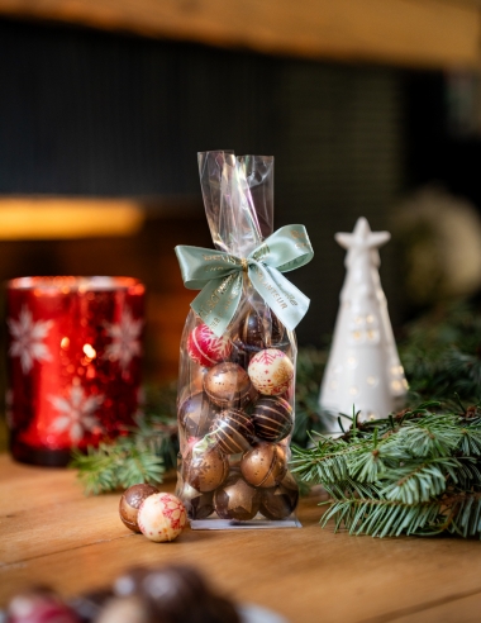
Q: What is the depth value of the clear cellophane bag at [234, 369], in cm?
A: 67.3
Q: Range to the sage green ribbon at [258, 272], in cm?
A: 69.0
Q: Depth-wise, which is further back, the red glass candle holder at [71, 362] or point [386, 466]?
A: red glass candle holder at [71, 362]
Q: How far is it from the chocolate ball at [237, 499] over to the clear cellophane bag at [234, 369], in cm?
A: 7.2
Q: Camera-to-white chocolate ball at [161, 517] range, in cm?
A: 64.9
